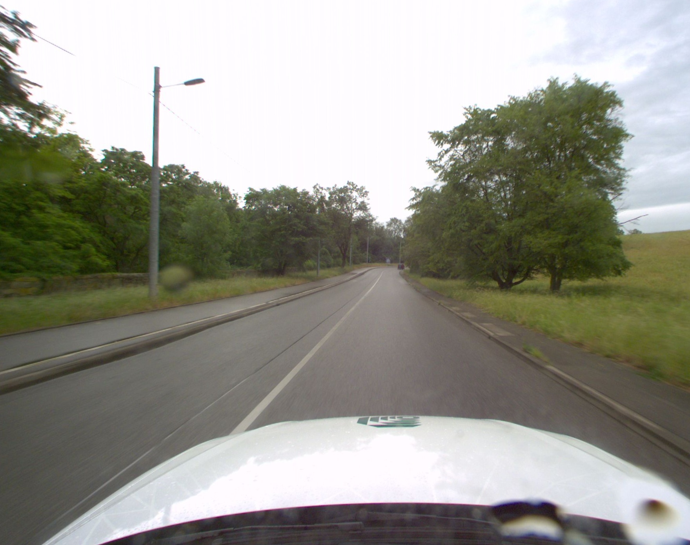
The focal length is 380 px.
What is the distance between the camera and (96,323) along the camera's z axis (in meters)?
10.8

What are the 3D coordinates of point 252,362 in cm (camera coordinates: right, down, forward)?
(-157, 154, 683)

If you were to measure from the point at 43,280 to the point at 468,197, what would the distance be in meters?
21.4

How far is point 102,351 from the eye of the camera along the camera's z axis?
770cm

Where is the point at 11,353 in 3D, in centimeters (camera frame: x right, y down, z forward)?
(-583, 140, 738)

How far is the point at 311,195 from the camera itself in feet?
146

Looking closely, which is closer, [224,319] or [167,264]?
[224,319]

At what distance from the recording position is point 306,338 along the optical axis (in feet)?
29.5

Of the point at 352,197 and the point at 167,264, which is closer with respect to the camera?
the point at 167,264

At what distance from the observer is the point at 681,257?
5420 centimetres

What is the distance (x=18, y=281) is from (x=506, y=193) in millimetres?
25794

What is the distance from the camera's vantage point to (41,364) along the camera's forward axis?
6.64 m

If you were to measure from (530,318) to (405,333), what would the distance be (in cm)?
355

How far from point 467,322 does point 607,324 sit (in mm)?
4768

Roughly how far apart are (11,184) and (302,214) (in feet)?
76.2

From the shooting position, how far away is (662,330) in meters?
5.12

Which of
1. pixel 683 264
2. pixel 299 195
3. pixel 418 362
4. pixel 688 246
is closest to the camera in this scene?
pixel 418 362

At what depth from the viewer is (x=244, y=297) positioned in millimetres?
20066

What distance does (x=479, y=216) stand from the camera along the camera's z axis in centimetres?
2375

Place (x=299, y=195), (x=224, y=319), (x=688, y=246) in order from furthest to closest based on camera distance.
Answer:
1. (x=688, y=246)
2. (x=299, y=195)
3. (x=224, y=319)

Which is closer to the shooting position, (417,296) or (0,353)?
(0,353)

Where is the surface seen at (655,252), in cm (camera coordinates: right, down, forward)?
(5247, -336, 5904)

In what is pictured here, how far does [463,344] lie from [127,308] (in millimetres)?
10595
